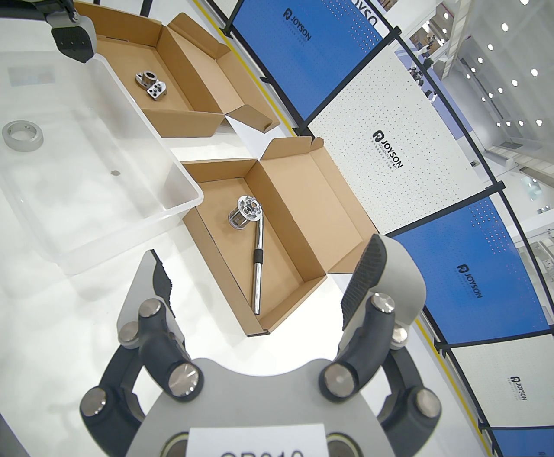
(1) whether the bin @ (x=172, y=168) is farther from the viewer than the spot at pixel (x=426, y=270)
Return JSON.
Solution: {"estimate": false}
(2) Identify whichever of the spot at pixel (x=243, y=161) and the spot at pixel (x=317, y=125) lies farther from the camera. Return JSON.
Solution: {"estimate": "spot at pixel (x=317, y=125)"}
(3) Distance of the spot at pixel (x=285, y=100) from the lens (cm)? A rough figure will do. Return JSON.
Solution: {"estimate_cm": 207}
(4) Using depth, how far is the spot at pixel (x=243, y=161) from the bin @ (x=172, y=168) (cm)? A rough figure will do. Return JSON.
Solution: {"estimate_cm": 18}
